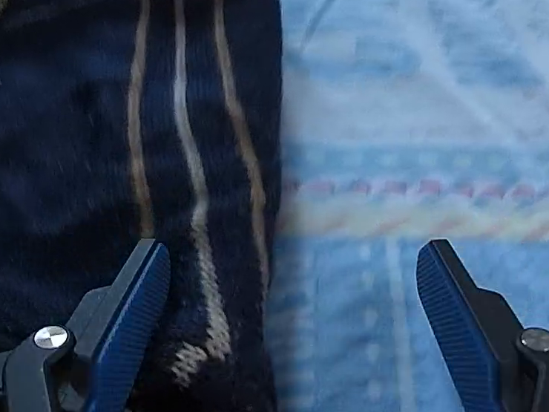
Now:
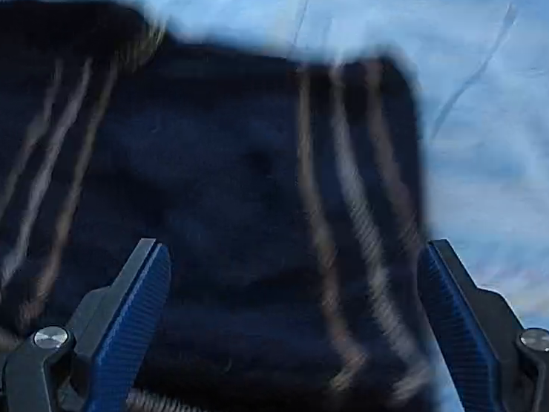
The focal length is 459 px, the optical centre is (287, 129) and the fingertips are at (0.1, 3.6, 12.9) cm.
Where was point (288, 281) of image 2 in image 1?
[107, 224]
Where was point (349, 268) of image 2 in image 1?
[167, 200]
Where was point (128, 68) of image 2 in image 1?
out of view
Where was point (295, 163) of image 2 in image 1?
[127, 90]
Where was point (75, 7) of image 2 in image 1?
out of view
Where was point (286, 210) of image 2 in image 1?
[108, 143]
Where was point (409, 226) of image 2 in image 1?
[246, 144]
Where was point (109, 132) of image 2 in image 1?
out of view
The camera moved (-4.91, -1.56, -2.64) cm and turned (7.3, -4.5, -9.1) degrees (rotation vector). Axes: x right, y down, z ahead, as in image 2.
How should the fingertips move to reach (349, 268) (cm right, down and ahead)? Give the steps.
Same point in image 1: (167, 200)
Lens distortion: small
Without the rotation = (167, 200) rotated by (-7.3, 4.5, 9.1) degrees = (188, 242)
Parallax in x = 188 - 349 = -161 px
Pixels from centre = 188 - 287 = -99 px
Depth = (focal length * move right - pixels from centre * move ahead) / parallax = (459 * (-4.91) - (-99) * (-2.64)) / (-161) = (-2253.69 - 261.36) / (-161) = -2515.05 / (-161) = 15.6 cm
Right of the camera: about 2.2 cm
Down from the camera: about 4.9 cm
Offset = (right, down, depth) - fingertips = (2.2, 4.9, 15.6) - (0.1, 3.6, 12.9) = (2.1, 1.3, 2.7) cm
Would closing now pinch that exact spot? no
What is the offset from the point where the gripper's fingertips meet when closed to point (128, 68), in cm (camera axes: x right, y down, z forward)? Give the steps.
Same point in image 1: out of view, so can't triangulate
Estimated depth: about 24.4 cm
Right of the camera: about -8.9 cm
Down from the camera: about -3.4 cm
Offset = (right, down, depth) - fingertips = (-8.9, -3.4, 24.4) - (0.1, 3.6, 12.9) = (-9.0, -7.0, 11.5) cm
Would closing now pinch that exact spot? no
